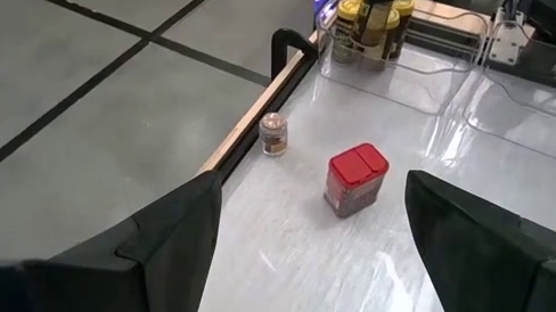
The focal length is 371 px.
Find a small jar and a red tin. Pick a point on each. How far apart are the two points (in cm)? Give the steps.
Small jar: pixel (273, 133), depth ≈ 52.3 cm
Red tin: pixel (356, 178), depth ≈ 43.4 cm
Gap in the image plane ≈ 11.1 cm
Depth gap = 52.3 - 43.4 = 8.9 cm
Straight-line distance = sqrt(gap in the image plane^2 + depth gap^2) = sqrt(11.1^2 + 8.9^2) = 14.2 cm
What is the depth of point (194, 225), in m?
0.08
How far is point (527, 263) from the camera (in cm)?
6.0
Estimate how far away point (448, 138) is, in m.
0.57
